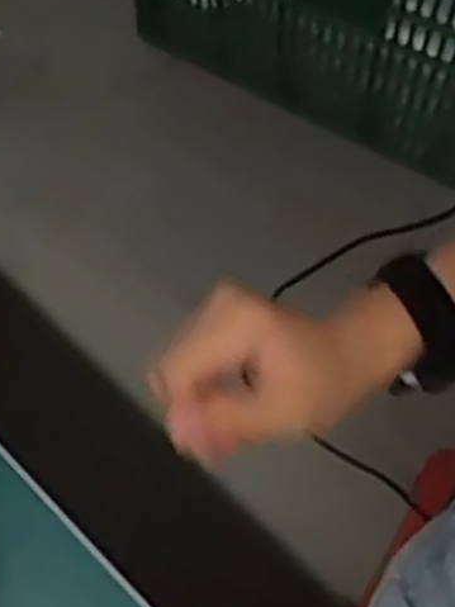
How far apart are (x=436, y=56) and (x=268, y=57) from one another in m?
0.258

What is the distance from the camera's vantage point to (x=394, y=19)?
3.542ft

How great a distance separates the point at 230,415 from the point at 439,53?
76.9 cm

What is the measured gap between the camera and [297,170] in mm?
1653

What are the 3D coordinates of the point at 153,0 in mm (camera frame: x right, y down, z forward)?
(-101, -413, 1278)

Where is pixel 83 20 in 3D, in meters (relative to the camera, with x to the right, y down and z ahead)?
(-0.271, -0.525, 1.748)

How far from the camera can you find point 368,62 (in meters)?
1.130

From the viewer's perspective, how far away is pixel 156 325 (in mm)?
1281

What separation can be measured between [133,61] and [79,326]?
69.7 centimetres

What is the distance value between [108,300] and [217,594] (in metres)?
0.389

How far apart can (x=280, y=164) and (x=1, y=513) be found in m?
1.275

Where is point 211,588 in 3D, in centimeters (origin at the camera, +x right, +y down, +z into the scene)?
(-1.6, 29.3, 108.5)

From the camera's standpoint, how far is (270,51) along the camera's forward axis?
1.235m

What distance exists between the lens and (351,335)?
0.449 metres

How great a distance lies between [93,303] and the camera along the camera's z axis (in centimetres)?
127.9

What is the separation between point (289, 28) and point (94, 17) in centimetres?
68.9

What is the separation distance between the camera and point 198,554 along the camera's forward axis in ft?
3.607

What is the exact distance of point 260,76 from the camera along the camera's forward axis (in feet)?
4.219
